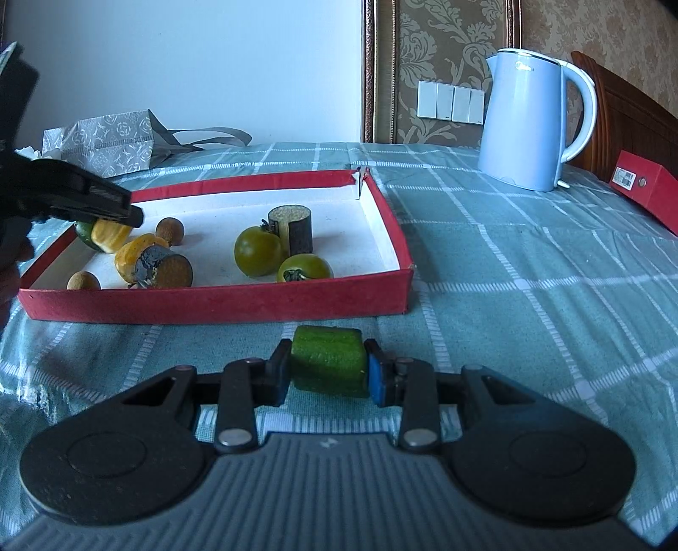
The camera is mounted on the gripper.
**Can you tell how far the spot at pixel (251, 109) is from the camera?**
Approx. 69.9 cm.

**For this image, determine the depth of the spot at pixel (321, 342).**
Approx. 12.8 cm.

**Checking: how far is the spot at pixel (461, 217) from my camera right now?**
Approx. 32.9 cm.

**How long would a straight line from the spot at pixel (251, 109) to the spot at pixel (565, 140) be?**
Approx. 69.3 cm.

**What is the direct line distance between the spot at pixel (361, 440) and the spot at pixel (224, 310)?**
Approx. 14.4 cm.

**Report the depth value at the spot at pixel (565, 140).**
Approx. 39.0 cm.

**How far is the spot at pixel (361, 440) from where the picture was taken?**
Approx. 5.6 cm.

